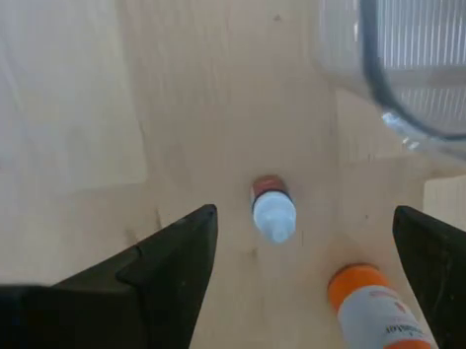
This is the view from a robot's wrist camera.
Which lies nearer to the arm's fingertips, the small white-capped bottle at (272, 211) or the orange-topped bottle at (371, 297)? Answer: It's the small white-capped bottle that's closer.
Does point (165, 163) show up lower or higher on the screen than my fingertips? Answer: In the frame, point (165, 163) appears higher than the fingertips.
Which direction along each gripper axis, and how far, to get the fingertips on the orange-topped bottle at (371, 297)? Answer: Shift 3.3 cm to the right, 5.4 cm down and 2.6 cm forward.
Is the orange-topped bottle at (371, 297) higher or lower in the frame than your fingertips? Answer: The orange-topped bottle at (371, 297) is lower in the frame.
